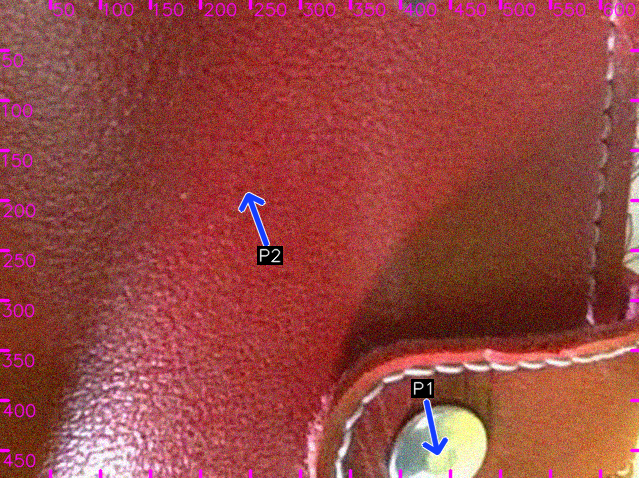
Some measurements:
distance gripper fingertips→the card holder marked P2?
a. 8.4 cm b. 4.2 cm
b
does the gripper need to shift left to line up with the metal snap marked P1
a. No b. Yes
a
